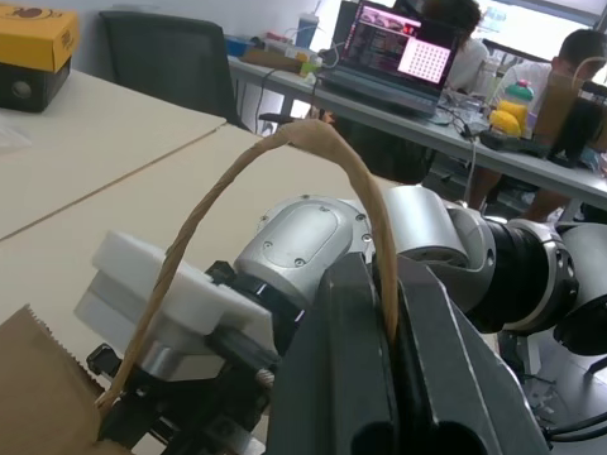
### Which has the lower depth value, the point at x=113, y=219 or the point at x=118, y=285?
The point at x=118, y=285.

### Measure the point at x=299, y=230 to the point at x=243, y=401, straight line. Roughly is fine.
Approx. 9 cm.

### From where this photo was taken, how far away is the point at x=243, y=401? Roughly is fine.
Approx. 19 cm.

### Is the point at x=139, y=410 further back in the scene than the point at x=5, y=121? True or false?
False.

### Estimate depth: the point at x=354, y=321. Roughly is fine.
Approx. 7 cm.

